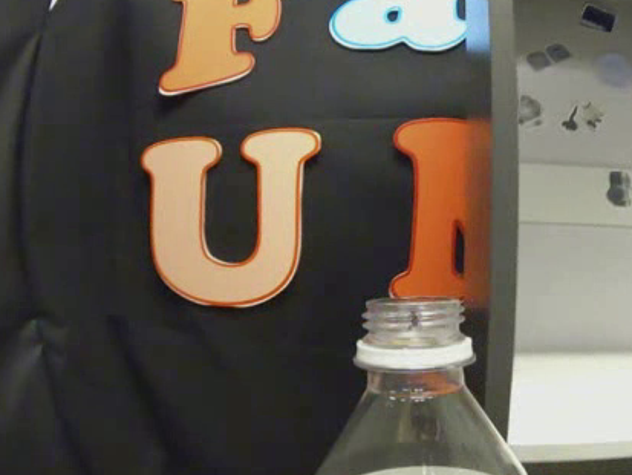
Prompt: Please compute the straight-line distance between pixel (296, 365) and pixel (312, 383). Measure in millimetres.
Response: 45 mm

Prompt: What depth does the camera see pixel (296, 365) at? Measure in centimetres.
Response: 79.1 cm

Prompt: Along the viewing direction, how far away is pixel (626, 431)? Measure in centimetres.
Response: 23.5 cm

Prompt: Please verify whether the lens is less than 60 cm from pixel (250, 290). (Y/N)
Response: N

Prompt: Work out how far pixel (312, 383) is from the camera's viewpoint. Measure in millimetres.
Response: 782 mm

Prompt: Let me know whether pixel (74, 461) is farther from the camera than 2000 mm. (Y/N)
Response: N

